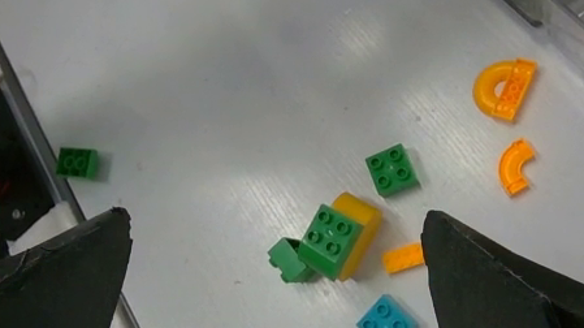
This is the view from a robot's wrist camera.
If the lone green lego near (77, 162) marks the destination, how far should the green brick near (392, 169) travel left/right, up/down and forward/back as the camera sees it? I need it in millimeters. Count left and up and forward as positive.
[302, 5, 134]
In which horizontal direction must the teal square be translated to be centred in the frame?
left
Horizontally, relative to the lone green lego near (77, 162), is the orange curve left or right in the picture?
right
